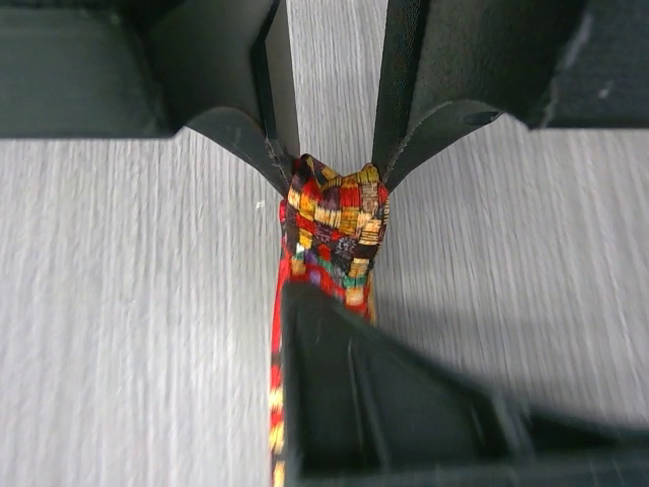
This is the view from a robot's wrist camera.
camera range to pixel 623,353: 16.8 cm
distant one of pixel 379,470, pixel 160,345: pixel 160,345
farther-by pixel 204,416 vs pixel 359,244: 3.3 cm
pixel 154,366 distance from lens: 16.4 cm
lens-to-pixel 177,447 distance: 15.7 cm
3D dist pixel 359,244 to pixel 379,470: 6.3 cm
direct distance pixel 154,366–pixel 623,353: 19.8 cm
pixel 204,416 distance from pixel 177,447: 1.5 cm
